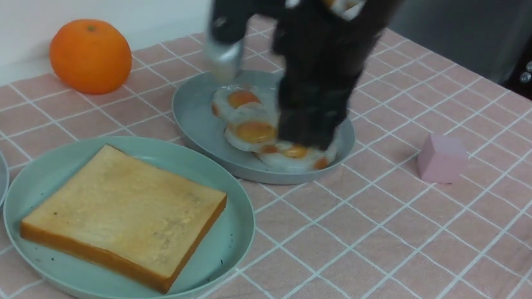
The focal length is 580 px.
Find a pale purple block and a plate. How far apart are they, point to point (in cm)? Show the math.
Pale purple block: pixel (444, 155), depth: about 56.6 cm
Plate: pixel (83, 279), depth: about 40.3 cm
Difference in the image plane: about 32.5 cm
Depth difference = 56.6 - 40.3 = 16.3 cm
Straight-line distance = sqrt(difference in the image plane^2 + depth difference^2) = sqrt(32.5^2 + 16.3^2) = 36.4 cm
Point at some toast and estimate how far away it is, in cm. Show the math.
Position in the image: (129, 216)
Edge pixels: (59, 188), (197, 245)
Size in the image = sqrt((197 - 59)^2 + (245 - 188)^2) = 149 px
Physical size: about 11.5 cm
Distance = focal length * physical size / size in the image = 580 * 11.5 / 149 = 44.8 cm
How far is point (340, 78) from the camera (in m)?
0.40
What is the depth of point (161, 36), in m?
0.71
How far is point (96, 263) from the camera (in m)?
0.42
